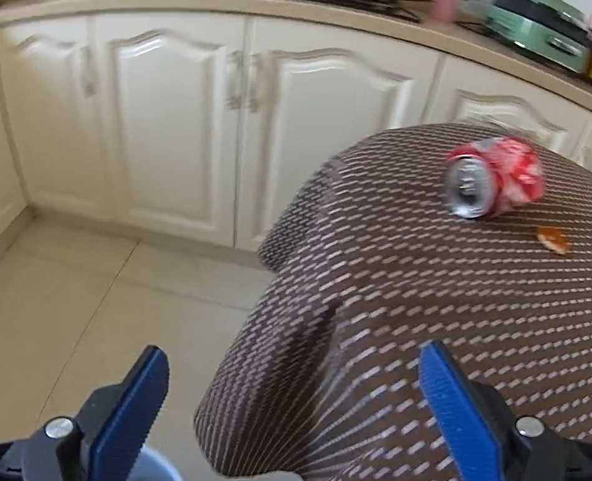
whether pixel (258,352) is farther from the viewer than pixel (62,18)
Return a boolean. False
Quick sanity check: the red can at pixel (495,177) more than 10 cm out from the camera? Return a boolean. True
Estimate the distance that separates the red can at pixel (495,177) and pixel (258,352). The distance from the red can at pixel (495,177) to pixel (258,352) is 24.4 cm.
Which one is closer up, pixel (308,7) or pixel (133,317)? Between pixel (308,7) and pixel (133,317), the lens is nearest to pixel (308,7).
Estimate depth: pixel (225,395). Pixel (225,395) has a depth from the camera of 39.0 cm.
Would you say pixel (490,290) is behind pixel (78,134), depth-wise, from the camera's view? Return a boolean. False
